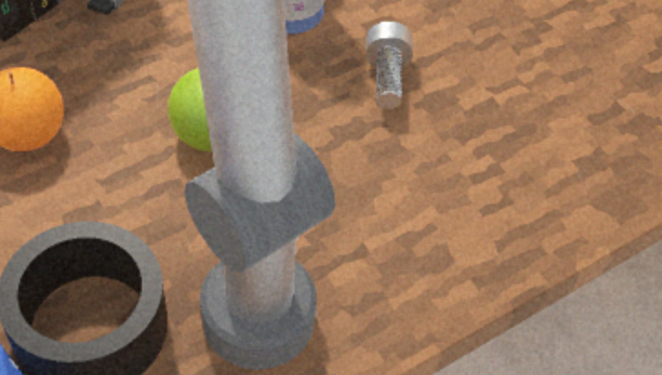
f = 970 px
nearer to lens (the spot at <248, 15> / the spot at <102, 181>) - The spot at <248, 15>.
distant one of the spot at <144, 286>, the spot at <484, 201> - The spot at <484, 201>.
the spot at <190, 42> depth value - 80 centimeters.
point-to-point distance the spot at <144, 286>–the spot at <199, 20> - 23 centimeters.
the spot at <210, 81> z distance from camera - 46 centimeters.
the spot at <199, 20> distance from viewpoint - 43 centimeters.
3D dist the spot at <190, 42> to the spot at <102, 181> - 15 centimeters.
